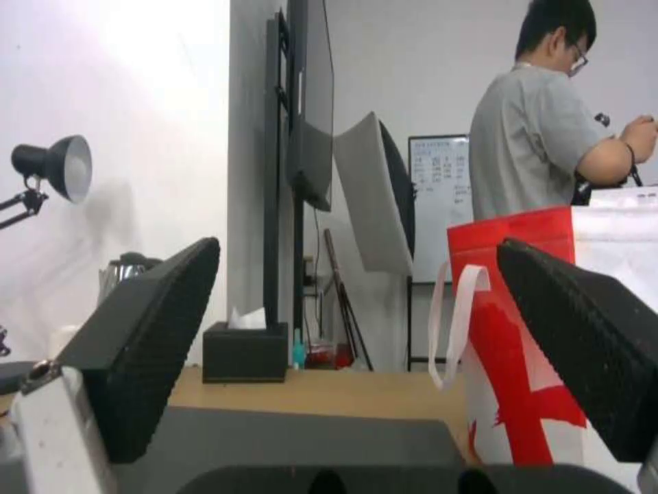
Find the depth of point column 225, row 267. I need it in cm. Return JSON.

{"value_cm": 93.2}

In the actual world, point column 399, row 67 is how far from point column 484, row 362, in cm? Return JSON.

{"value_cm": 305.2}

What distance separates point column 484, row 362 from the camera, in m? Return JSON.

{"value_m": 0.392}

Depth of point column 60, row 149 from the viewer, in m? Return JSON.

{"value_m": 0.726}

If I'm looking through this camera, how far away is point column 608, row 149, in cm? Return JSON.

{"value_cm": 90.0}

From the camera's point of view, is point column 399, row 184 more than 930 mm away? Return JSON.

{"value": true}

